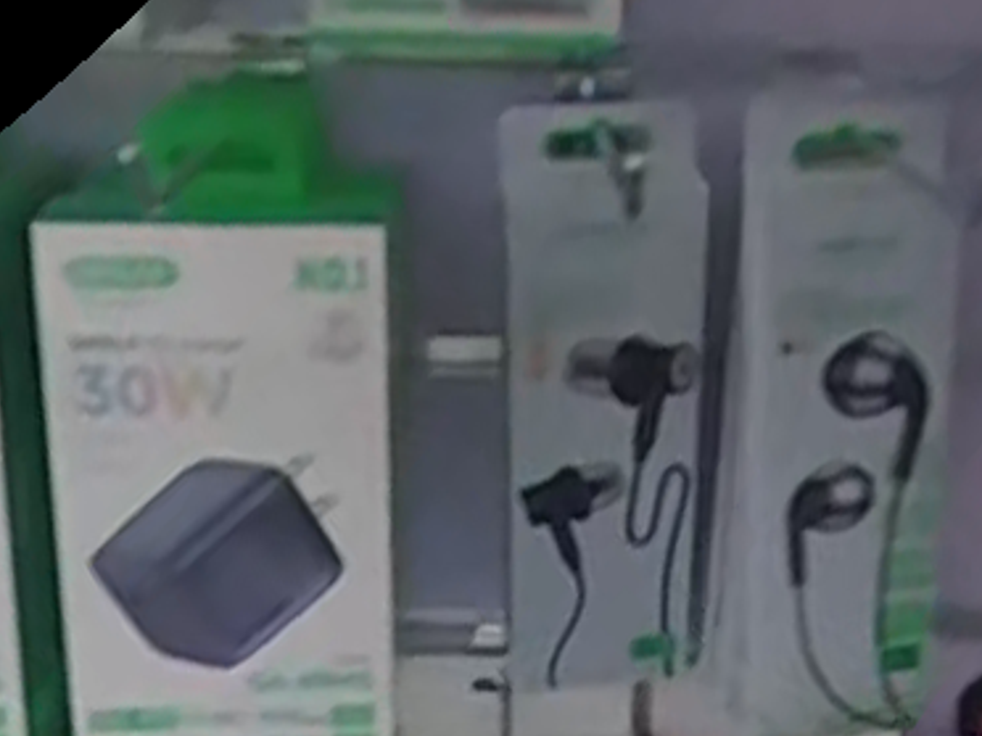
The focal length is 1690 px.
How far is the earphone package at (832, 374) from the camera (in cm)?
50.2
